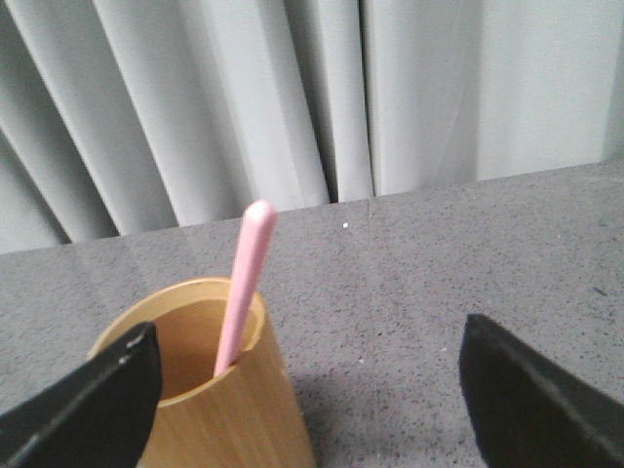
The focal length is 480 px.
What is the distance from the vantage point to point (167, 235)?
57.4cm

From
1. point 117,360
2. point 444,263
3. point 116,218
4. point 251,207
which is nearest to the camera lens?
point 117,360

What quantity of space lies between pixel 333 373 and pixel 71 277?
34.8 cm

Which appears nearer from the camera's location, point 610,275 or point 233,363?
point 233,363

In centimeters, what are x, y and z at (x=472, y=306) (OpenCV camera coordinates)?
(12.6, 6.4, 37.0)

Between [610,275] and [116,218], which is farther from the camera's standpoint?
[116,218]

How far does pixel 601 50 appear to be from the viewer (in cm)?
44.4

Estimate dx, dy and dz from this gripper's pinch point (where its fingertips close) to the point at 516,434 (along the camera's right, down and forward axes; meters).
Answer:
(0.035, 0.007, -0.028)

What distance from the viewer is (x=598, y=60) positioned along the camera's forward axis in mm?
450

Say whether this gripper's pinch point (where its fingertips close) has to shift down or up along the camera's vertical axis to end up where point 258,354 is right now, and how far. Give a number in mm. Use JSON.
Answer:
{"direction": "down", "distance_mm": 24}

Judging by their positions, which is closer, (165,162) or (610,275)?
(610,275)

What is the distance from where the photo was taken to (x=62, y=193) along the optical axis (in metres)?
0.584

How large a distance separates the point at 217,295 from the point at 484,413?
0.166 meters

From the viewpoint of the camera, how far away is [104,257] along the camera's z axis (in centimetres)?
56.1

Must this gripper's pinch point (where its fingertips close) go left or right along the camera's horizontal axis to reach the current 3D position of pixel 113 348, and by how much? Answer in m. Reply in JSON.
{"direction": "left", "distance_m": 0.042}

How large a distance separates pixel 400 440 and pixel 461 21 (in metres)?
0.387

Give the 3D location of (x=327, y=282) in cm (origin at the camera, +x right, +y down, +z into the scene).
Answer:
(1.7, 5.4, 43.4)

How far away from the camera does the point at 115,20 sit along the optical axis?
1.513 feet

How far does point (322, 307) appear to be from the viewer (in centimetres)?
40.6

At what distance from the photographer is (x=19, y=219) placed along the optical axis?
60.1 cm

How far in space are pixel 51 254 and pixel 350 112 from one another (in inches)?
15.94

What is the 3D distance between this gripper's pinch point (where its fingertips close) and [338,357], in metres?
0.250

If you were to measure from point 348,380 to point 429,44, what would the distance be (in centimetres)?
32.9

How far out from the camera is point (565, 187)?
18.83 inches

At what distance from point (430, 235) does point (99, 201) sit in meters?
0.417

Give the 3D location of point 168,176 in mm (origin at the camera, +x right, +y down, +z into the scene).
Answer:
(-163, -53, 557)

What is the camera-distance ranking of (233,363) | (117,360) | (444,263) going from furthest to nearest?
(444,263)
(233,363)
(117,360)
